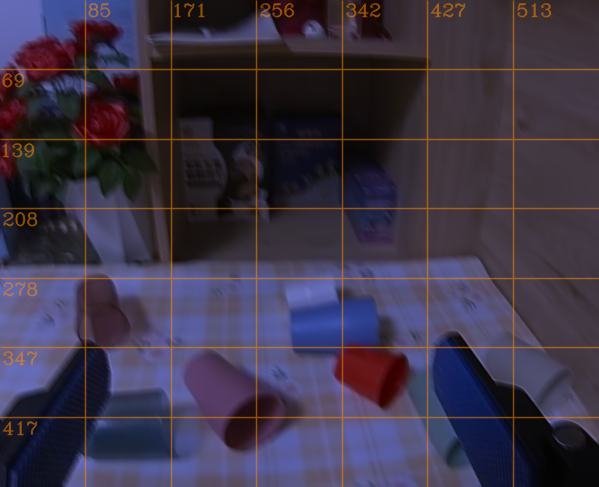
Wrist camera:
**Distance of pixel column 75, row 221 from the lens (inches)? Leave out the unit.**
36.1

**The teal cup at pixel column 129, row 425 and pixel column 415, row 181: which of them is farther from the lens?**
pixel column 415, row 181

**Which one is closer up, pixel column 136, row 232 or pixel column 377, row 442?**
pixel column 377, row 442

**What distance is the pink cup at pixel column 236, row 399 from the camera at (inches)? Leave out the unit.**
15.8

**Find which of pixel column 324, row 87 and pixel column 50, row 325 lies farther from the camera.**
pixel column 324, row 87

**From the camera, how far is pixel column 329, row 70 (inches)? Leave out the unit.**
37.1

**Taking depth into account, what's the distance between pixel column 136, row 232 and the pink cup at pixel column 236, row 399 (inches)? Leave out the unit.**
16.7

